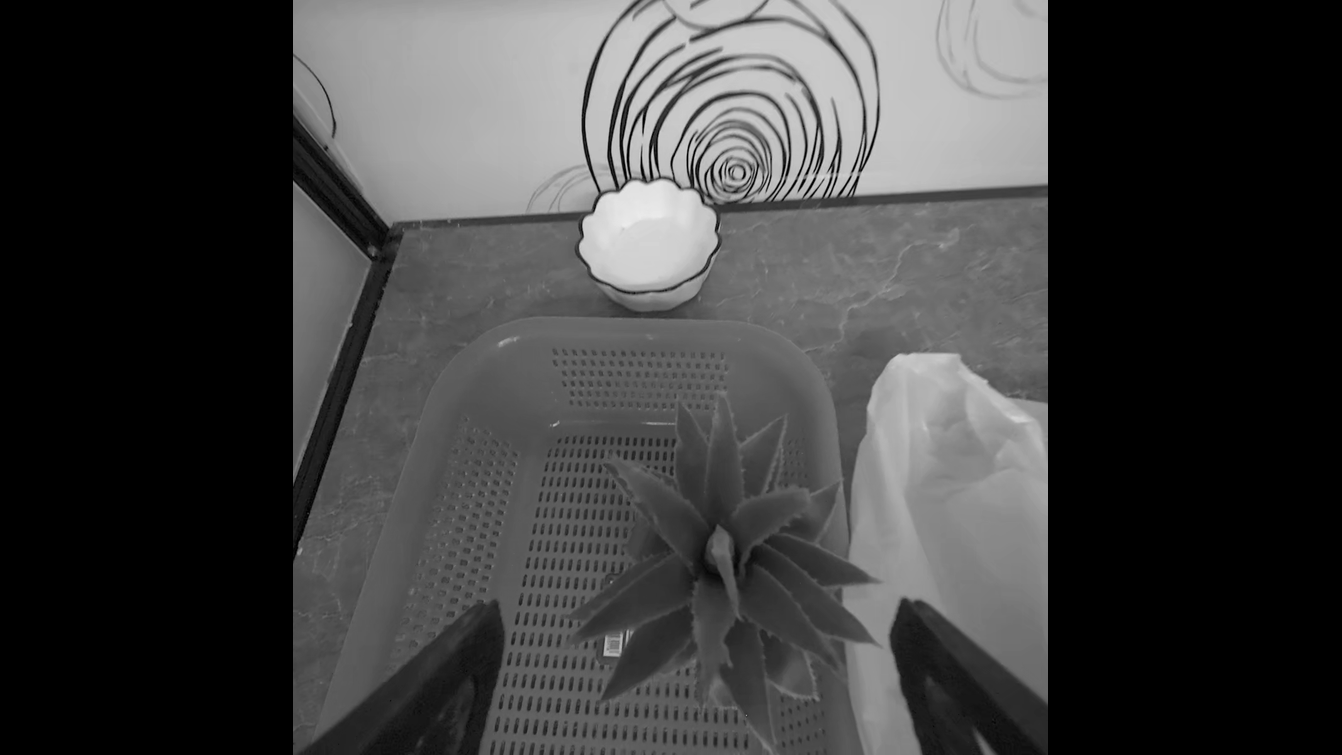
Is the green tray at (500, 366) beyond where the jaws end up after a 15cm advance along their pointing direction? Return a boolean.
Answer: true
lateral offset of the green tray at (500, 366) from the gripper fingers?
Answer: left 14.0cm
